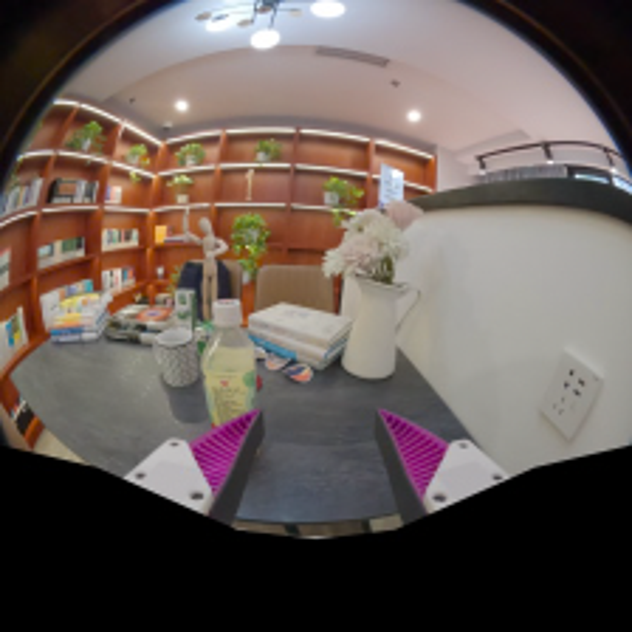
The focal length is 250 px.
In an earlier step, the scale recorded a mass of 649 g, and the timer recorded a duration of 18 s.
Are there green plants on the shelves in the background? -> Yes, there are green plants on the shelves.
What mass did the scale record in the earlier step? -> The scale recorded a mass of 649 g.
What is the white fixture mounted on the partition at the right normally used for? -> Supplying electrical power.
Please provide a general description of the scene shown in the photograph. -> The photograph shows a dark table holding a bottle, a patterned cup, stacks of books, a wooden figure and a white pitcher of flowers. Behind it stand illuminated wooden shelves with books and green plants, and a white partition rises on the right. Two gripper fingers with purple ribbed surfaces extend into the foreground.
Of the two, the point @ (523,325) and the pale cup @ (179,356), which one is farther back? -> the pale cup
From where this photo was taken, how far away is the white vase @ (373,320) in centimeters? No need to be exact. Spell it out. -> fifty centimetres
